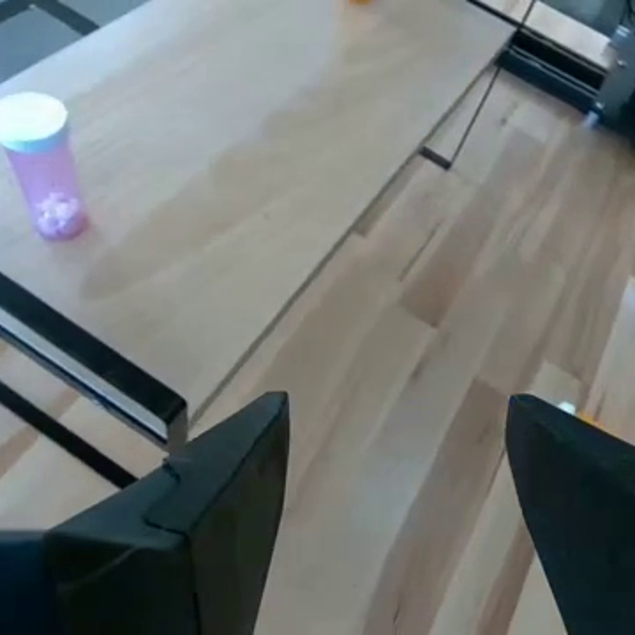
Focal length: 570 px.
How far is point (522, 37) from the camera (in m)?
0.698
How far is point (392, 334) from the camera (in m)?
0.456
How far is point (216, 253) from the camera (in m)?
0.275
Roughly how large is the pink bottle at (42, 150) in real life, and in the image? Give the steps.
Real size: about 6.2 cm
Endpoints: (17, 93), (79, 232)
Size in pixels = sqrt((79 - 17)^2 + (232 - 93)^2) = 152 px
